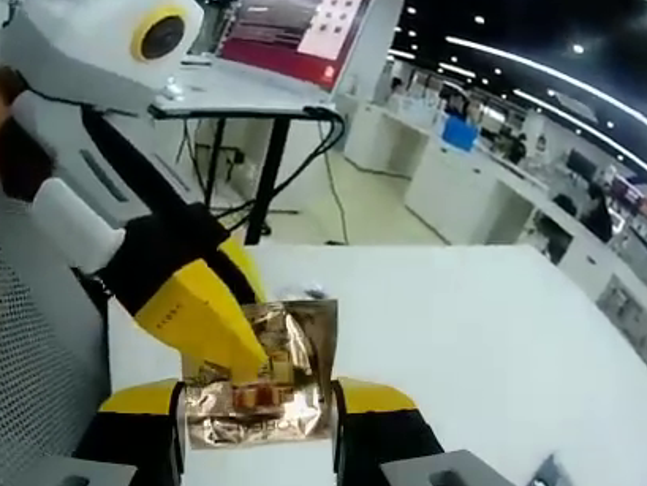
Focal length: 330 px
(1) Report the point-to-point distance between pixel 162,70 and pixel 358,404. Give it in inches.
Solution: 6.0
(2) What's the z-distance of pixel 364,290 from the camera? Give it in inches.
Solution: 17.0
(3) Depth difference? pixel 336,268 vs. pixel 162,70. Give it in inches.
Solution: 12.9
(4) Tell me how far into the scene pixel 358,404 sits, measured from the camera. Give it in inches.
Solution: 3.5
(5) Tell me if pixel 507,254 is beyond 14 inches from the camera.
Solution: yes
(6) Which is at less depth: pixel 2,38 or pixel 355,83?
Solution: pixel 2,38
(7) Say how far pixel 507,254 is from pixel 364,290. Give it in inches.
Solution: 22.0
